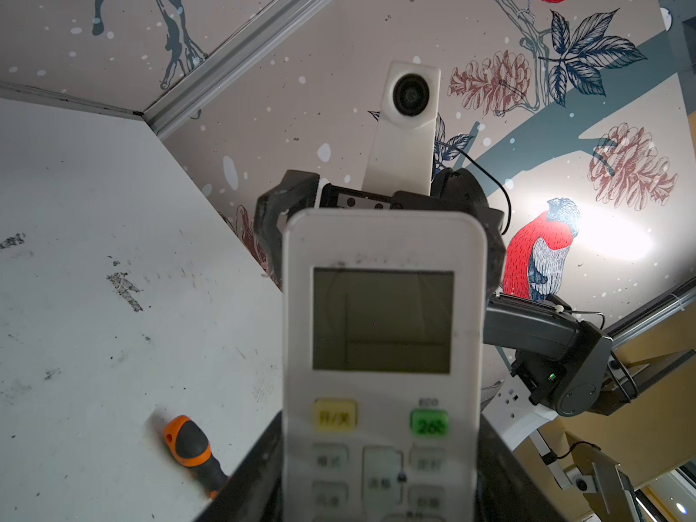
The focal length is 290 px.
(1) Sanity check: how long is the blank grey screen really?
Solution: 37 millimeters
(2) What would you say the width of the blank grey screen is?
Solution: 26 millimeters
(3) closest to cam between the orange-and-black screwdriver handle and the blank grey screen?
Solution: The blank grey screen
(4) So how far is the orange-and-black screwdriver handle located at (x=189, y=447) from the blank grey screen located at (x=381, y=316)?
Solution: 291 millimeters
